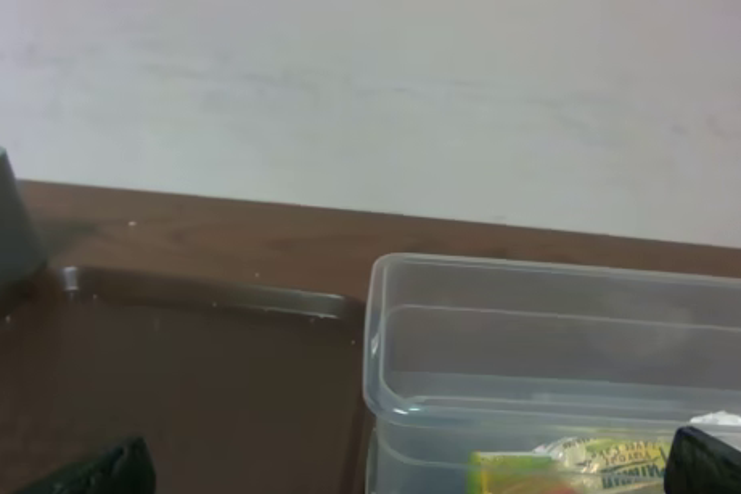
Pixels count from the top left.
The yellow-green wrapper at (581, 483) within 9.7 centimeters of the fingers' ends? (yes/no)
No
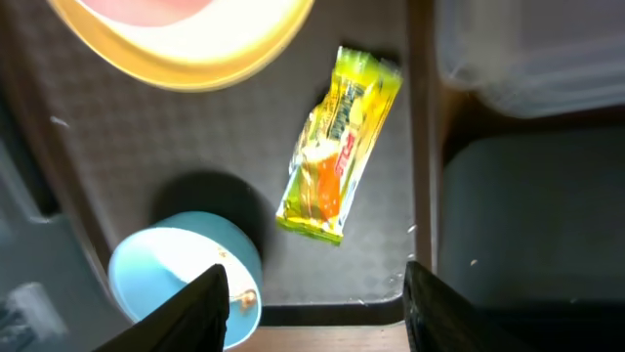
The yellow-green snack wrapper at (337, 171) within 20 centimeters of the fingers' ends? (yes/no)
Yes
